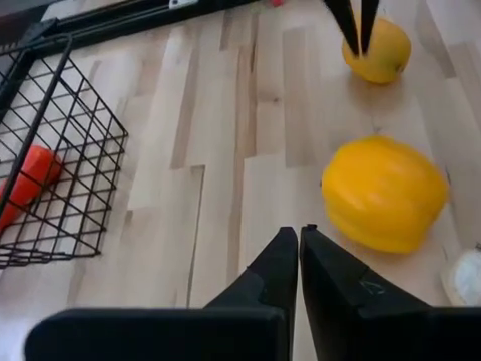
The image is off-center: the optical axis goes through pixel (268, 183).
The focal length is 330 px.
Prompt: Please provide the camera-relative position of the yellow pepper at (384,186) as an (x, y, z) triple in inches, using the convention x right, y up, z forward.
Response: (3.0, -0.1, 8.3)

